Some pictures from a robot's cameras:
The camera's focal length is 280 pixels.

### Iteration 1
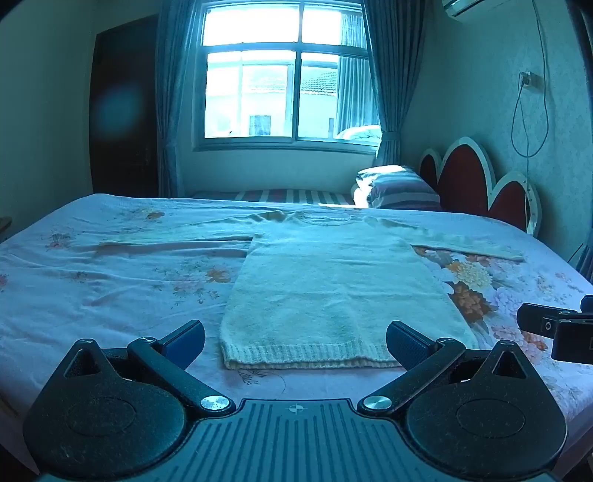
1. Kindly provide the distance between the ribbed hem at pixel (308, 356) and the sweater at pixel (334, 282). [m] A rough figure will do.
0.18m

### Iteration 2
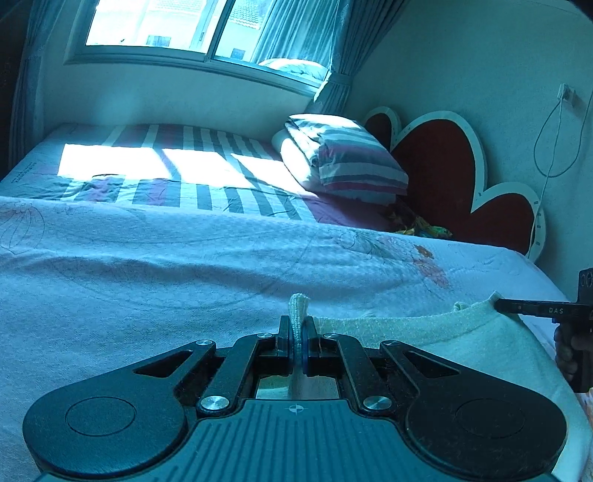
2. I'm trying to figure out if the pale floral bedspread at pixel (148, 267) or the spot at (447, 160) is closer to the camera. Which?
the pale floral bedspread at pixel (148, 267)
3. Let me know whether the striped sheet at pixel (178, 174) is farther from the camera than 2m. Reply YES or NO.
NO
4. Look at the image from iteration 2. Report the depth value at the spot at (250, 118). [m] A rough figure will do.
1.59m

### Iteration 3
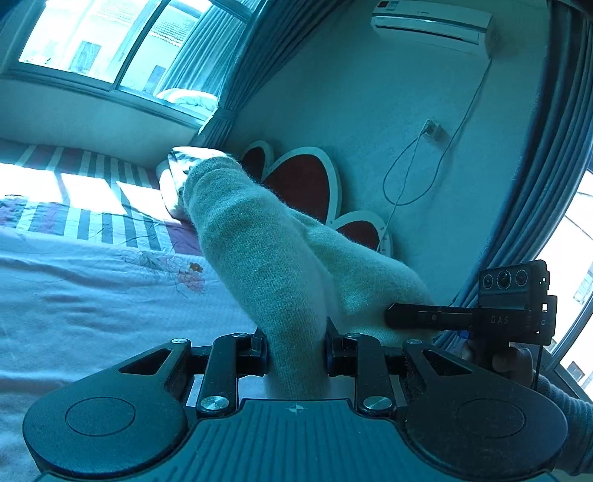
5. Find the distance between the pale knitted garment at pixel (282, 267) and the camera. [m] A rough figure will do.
0.14m
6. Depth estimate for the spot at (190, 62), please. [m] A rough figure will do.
2.31m
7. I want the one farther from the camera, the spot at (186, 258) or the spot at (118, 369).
the spot at (186, 258)
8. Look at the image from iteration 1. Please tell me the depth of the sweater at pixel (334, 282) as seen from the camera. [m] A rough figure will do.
0.46m
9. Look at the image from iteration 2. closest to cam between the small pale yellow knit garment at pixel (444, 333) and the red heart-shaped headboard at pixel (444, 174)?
the small pale yellow knit garment
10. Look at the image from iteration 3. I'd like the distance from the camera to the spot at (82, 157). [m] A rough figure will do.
1.25m
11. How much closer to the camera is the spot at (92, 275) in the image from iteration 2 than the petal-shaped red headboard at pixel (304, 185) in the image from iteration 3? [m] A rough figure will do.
1.47m
